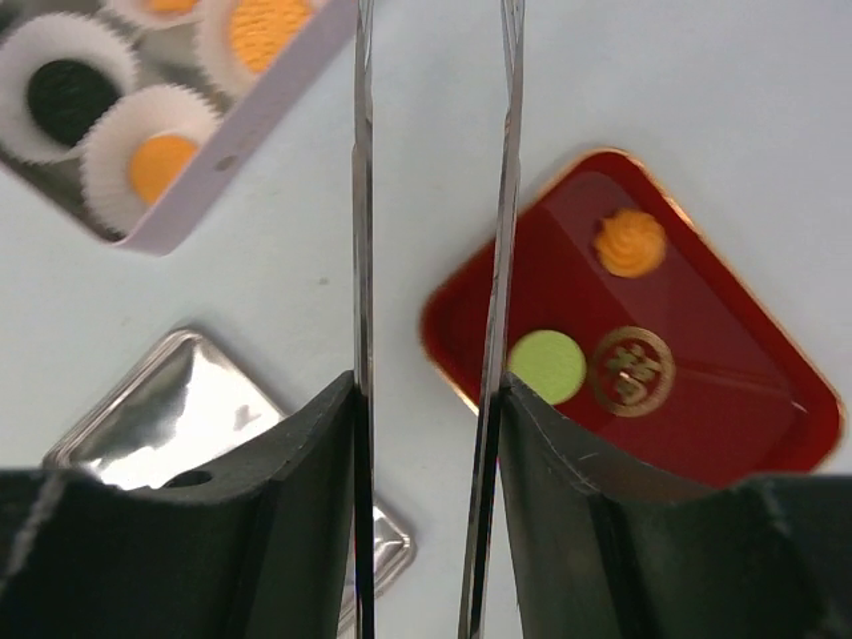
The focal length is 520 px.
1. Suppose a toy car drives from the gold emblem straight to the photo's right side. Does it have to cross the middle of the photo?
no
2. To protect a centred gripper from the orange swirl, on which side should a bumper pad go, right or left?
right
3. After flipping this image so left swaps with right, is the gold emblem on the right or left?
left
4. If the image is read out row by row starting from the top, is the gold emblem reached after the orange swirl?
yes
